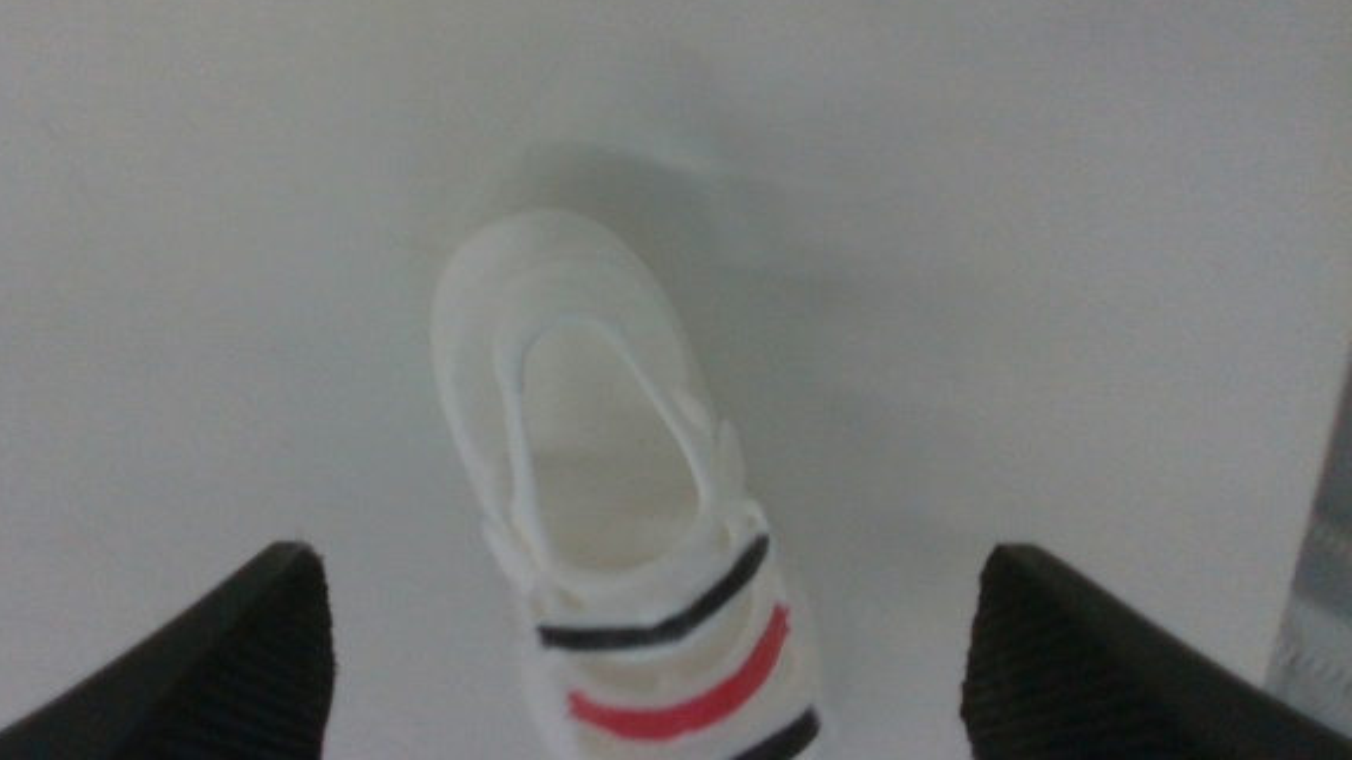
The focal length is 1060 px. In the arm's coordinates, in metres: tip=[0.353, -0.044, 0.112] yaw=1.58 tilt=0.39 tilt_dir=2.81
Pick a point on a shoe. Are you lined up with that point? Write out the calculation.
Shoe: at (668, 650)
Going straight down, the gripper lands at: (570, 519)
Offset right in the picture ≈ 0.015 m
Offset up in the picture ≈ -0.019 m
Picture right, in the arm's axes = (cos(yaw), sin(yaw)) = (cos(1.58), sin(1.58)) = (-0.009, 1.000)
Picture up, in the arm's axes = (-sin(yaw), cos(yaw)) = (-1.000, -0.009)
Move = offset right × picture right + offset up × picture up = 0.015 × (-0.009, 1.000) + (-0.019) × (-1.000, -0.009) = (0.019, 0.015) m
New position = tip + move = (0.353, -0.044) + (0.019, 0.015) = (0.372, -0.029) m
Length of the move = √(0.019² + 0.015²) = 0.024 m
Lined up (within 0.02 m)? 0.024 ≥ 0.02, so no
